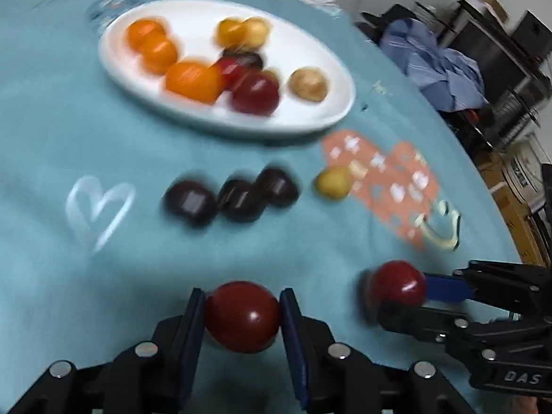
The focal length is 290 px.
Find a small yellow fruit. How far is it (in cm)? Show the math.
Location: (334, 183)
Endpoints: (323, 170), (347, 195)
Size in the image = √((347 - 323)² + (195 - 170)²) = 35 px
True size ≈ 2.6 cm
Depth = focal length · true size / size in the image = 290 · 2.6 / 35 = 21.5 cm
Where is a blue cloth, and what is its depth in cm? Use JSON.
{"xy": [447, 77], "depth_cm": 75.0}
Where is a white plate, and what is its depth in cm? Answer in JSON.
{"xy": [193, 19], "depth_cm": 28.6}
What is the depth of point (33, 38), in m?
0.214
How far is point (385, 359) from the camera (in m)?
0.163
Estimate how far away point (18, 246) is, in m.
0.131
